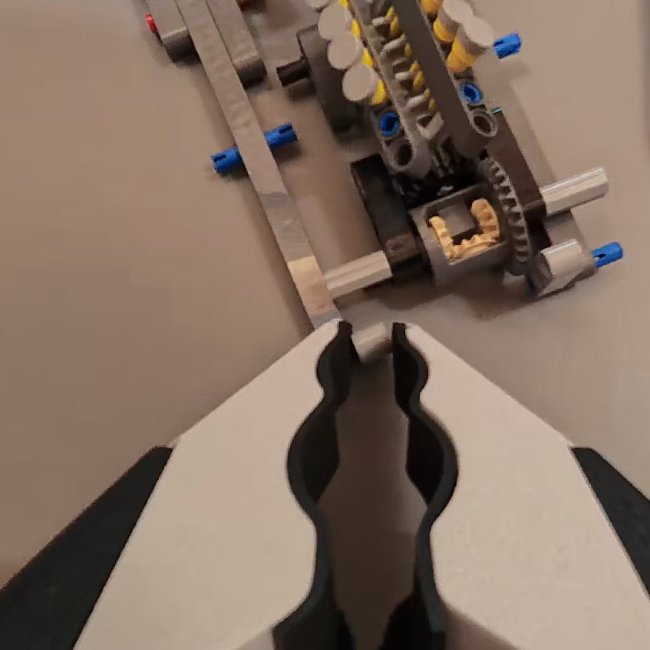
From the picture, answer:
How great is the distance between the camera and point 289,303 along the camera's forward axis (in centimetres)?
16.8

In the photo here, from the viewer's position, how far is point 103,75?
195mm

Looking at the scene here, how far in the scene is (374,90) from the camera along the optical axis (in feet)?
0.46

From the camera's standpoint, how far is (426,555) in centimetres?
7.4

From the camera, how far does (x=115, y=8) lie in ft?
0.66

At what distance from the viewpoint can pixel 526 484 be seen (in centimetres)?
8.3

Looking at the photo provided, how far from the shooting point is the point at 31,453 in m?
0.16

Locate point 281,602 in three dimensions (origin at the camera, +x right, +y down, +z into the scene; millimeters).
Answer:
(-5, 33, 69)

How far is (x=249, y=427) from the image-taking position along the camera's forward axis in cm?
9.9

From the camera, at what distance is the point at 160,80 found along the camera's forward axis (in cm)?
19.2
